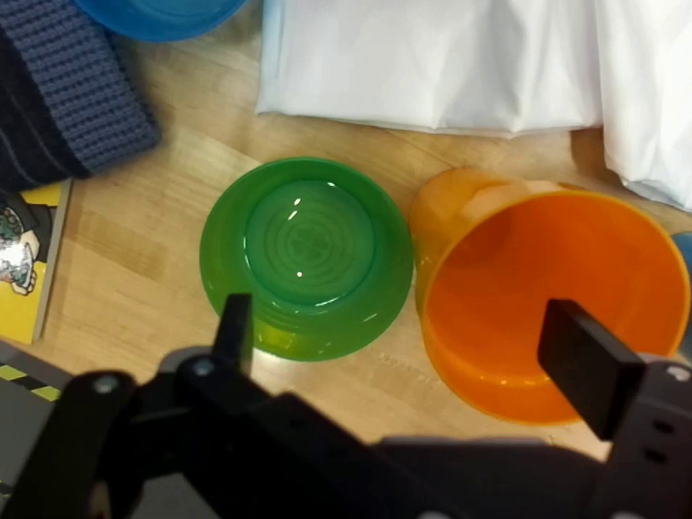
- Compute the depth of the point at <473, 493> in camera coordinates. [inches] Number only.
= 3.3
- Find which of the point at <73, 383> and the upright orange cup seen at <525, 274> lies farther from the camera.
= upright orange cup seen at <525, 274>
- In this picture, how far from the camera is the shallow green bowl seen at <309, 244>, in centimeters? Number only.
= 33.8
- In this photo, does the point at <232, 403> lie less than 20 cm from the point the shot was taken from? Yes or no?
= Yes
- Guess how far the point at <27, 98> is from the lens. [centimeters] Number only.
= 27.8
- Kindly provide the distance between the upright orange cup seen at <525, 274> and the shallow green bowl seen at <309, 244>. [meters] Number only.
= 0.129
